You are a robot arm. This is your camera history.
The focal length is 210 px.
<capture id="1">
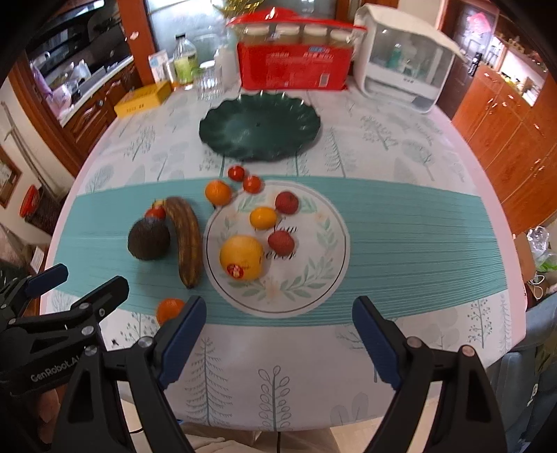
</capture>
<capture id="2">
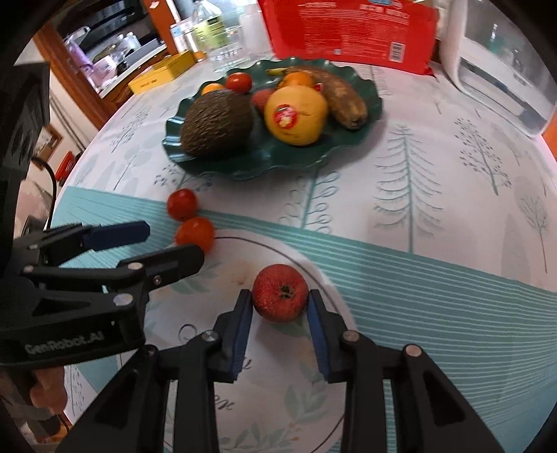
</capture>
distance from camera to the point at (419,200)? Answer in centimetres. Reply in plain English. It's 14.3 centimeters away.
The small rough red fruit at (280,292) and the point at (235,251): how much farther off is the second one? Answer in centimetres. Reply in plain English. Roughly 4.6 centimeters.
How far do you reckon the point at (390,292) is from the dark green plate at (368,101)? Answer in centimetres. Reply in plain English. Best guess: 18.0 centimeters.
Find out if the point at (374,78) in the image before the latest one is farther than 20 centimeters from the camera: Yes.
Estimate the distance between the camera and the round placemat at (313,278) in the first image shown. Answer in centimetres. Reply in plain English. About 27.0 centimeters from the camera.
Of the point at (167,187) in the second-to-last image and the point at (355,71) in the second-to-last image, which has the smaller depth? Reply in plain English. The nearer one is the point at (167,187) in the second-to-last image.
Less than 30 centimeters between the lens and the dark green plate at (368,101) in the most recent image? Yes.
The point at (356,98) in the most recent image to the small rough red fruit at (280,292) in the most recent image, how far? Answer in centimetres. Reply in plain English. Around 16.6 centimeters.
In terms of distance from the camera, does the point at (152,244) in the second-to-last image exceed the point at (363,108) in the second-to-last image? No.
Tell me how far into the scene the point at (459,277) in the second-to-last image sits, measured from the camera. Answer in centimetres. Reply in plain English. Its depth is about 26.4 centimeters.
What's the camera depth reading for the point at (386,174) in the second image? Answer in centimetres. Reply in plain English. 15.7 centimeters from the camera.
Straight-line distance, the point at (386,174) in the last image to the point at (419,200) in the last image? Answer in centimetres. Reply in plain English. About 3.5 centimeters, straight-line.
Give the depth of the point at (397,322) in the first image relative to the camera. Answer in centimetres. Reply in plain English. About 24.3 centimeters.
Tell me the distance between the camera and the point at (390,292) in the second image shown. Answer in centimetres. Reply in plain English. 12.3 centimeters or so.
